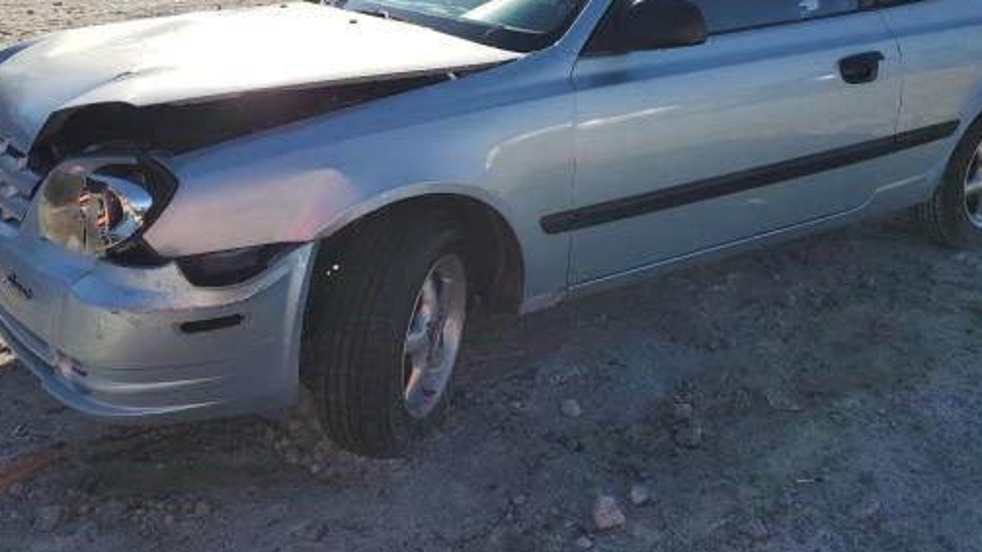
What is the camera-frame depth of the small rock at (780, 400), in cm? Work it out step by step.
Opposite edges: (766, 399), (799, 403)
Actual size across the view ≈ 10.9 cm
Size in pixels = √((799 − 766)² + (403 − 399)²) = 33 px
Focal length ≈ 1000 px
Distance = focal length × actual size / size in pixels = 1000 × 10.9 / 33 = 330.3 cm
